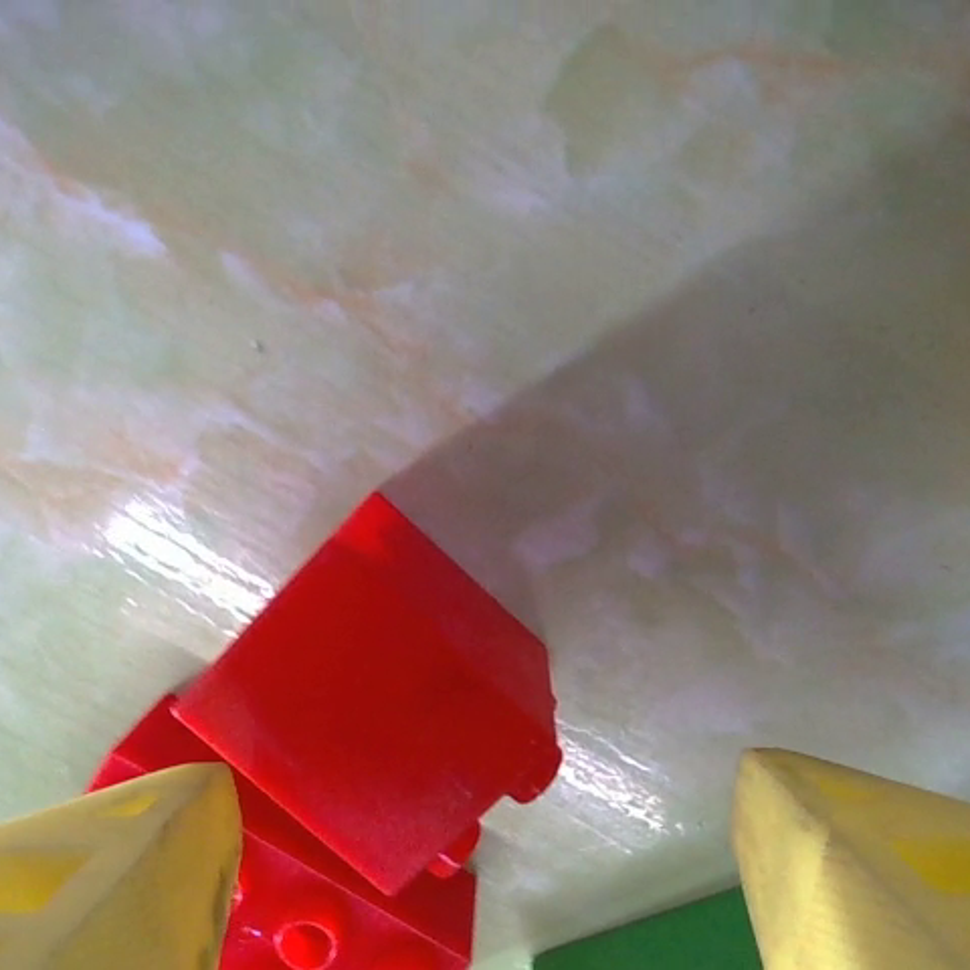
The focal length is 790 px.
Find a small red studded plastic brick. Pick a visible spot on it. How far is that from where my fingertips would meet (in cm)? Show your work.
Where the fingertips would meet: at (485, 794), depth ≈ 9.3 cm
Small red studded plastic brick: at (380, 702), depth ≈ 10.2 cm
Forward = object depth - fingertip depth = 10.2 - 9.3 = 0.9 cm
Right of the fingertips ≈ -1.3 cm
Down from the fingertips ≈ -0.9 cm
Total distance = √(forward² + right² + down²) = √(0.9² + (-1.3)² + (-0.9)²) = 1.8 cm
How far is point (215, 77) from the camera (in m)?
0.114
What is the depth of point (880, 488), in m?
0.120
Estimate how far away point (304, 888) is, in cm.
11.6
